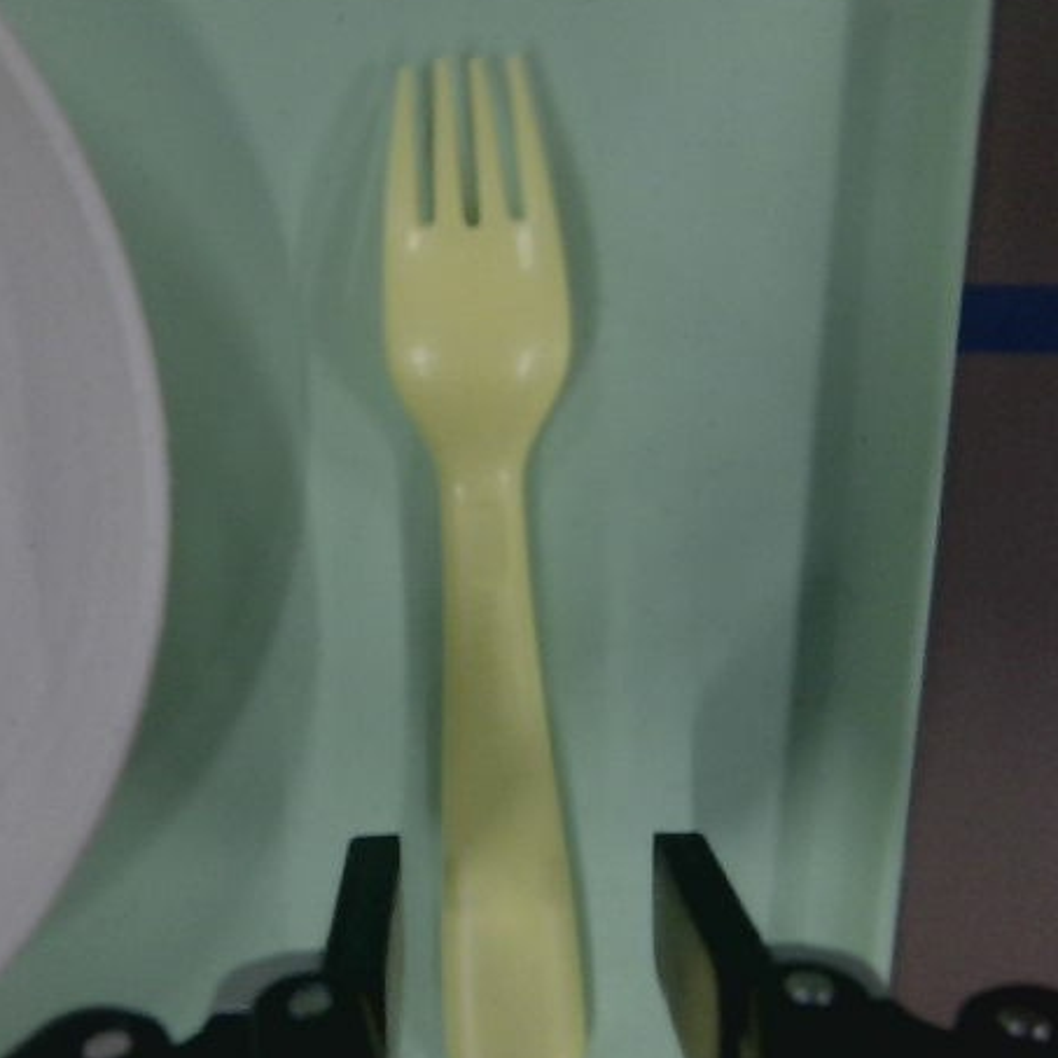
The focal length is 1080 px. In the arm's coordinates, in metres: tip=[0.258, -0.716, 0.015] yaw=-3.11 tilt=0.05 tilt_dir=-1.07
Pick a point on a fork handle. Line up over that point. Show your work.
Fork handle: at (512, 944)
Where the gripper would land: (525, 882)
Offset right in the image: about -0.002 m
Offset up in the image: about -0.010 m
Image right, in the arm's axes = (cos(yaw), sin(yaw)) = (cos(-3.11), sin(-3.11)) = (-1.000, -0.032)
Image up, in the arm's axes = (-sin(yaw), cos(yaw)) = (0.032, -1.000)
Move = offset right * image right + offset up * image up = -0.002 * (-1.000, -0.032) + (-0.010) * (0.032, -1.000) = (0.002, 0.010) m
Goal = tip + move = (0.258, -0.716) + (0.002, 0.010) = (0.260, -0.706) m
Length of the move = sqrt(0.002^2 + 0.010^2) = 0.010 m
Lined up already (within 0.02 m)? 0.010 < 0.02, so yes
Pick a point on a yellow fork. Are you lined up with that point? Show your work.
Yellow fork: at (475, 283)
Where the gripper would land: (525, 882)
Offset right in the image: about -0.006 m
Offset up in the image: about 0.091 m
Image right, in the arm's axes = (cos(yaw), sin(yaw)) = (cos(-3.11), sin(-3.11)) = (-1.000, -0.032)
Image up, in the arm's axes = (-sin(yaw), cos(yaw)) = (0.032, -1.000)
Move = offset right * image right + offset up * image up = -0.006 * (-1.000, -0.032) + 0.091 * (0.032, -1.000) = (0.009, -0.091) m
Goal = tip + move = (0.258, -0.716) + (0.009, -0.091) = (0.267, -0.807) m
Length of the move = sqrt(0.009^2 + (-0.091)^2) = 0.091 m
Lined up (within 0.02 m)? 0.091 >= 0.02, so no
